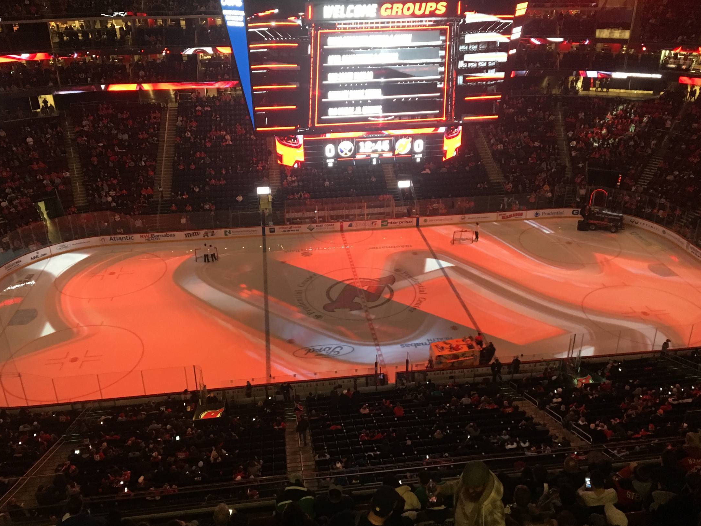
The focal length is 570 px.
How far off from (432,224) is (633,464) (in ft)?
90.9

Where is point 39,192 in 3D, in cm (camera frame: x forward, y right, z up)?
(3243, -1763, 398)

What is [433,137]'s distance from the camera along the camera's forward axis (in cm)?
2584

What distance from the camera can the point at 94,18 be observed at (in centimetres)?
3818

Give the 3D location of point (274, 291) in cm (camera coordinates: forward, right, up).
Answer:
(2627, -349, -131)

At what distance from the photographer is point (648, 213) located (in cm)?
3271

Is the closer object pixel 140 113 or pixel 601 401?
pixel 601 401

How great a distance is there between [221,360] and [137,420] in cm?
533

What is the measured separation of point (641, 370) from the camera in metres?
18.3

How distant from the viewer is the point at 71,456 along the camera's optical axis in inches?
528

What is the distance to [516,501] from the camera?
19.8 feet

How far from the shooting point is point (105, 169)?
115 ft

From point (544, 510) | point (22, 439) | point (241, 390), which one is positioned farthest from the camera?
point (241, 390)

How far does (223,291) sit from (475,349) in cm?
1219

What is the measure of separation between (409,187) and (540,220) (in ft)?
27.4

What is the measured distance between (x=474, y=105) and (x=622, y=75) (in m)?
22.4

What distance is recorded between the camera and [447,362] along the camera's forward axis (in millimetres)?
19640

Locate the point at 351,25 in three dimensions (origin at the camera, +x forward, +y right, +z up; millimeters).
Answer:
(21644, 44, 9008)

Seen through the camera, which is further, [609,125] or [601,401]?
[609,125]

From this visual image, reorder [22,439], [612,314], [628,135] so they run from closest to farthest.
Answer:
[22,439]
[612,314]
[628,135]

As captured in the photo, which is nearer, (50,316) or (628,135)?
(50,316)

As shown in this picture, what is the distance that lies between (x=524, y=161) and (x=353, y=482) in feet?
104

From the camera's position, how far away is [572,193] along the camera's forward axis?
118ft
